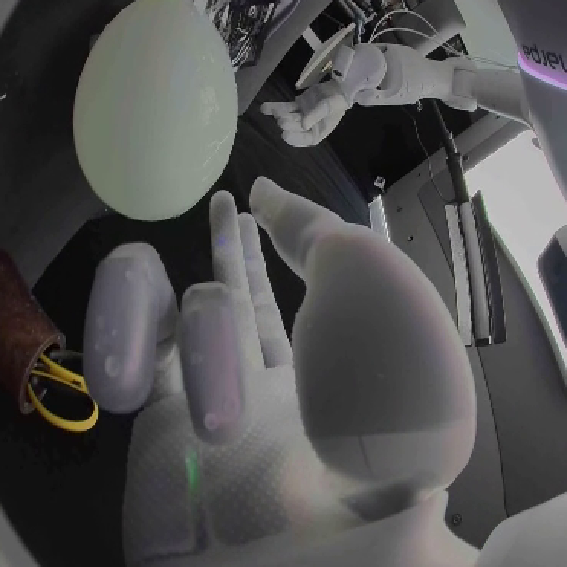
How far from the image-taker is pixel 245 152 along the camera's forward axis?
1.170 meters

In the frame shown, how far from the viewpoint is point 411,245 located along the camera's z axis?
1.844 metres

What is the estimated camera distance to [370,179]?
2605 mm

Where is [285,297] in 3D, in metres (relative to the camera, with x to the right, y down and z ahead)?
(0.009, 0.057, 1.066)

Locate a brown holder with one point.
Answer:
(2, 306)

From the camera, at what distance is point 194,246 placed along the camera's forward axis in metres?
0.759

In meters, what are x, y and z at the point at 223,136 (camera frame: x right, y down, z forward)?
(-0.055, -0.105, 0.163)

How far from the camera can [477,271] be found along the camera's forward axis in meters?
0.418

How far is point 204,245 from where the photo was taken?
31.09 inches

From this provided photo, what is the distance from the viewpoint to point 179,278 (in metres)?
0.683

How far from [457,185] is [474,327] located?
1.209ft

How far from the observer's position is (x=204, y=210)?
32.72 inches
